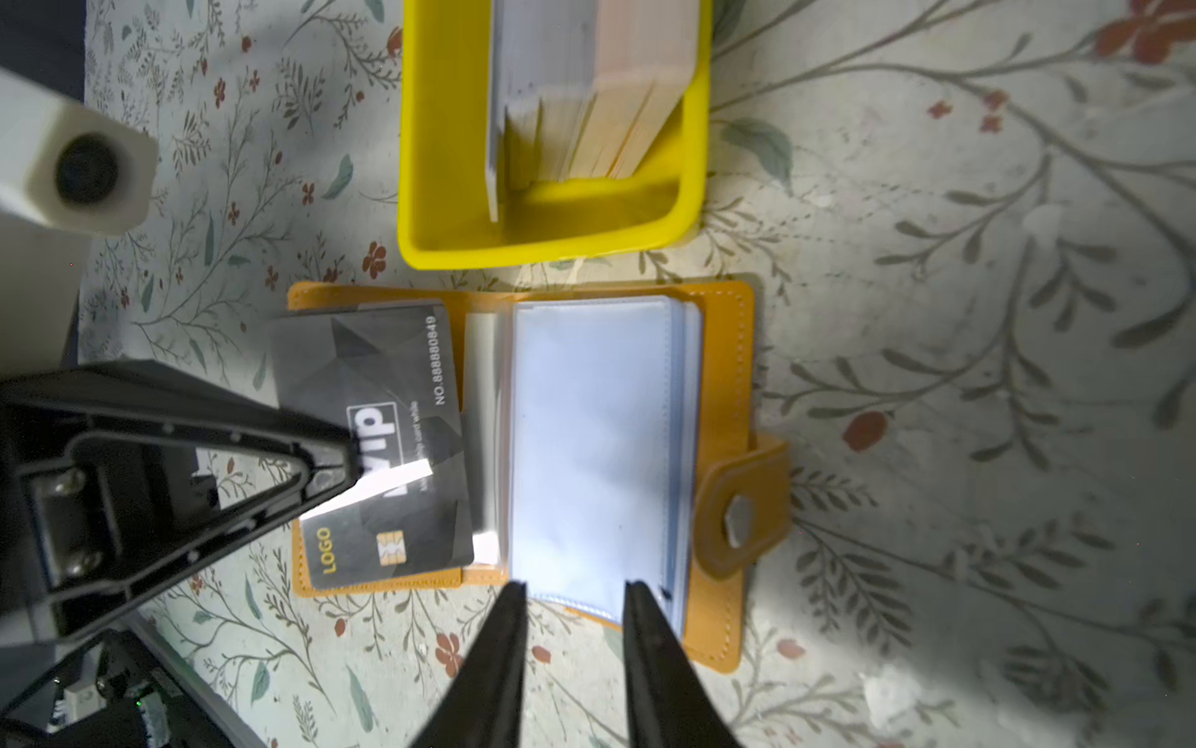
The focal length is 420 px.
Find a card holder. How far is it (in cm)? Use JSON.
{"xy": [730, 361], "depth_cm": 12.0}
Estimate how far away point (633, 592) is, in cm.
8.8
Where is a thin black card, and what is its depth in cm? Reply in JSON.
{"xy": [375, 389], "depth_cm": 13.4}
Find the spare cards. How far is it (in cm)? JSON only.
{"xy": [621, 83], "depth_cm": 9.3}
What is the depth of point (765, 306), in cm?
12.0
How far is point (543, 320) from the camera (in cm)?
14.5
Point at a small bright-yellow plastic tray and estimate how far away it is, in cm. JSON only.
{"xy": [536, 249], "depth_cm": 10.9}
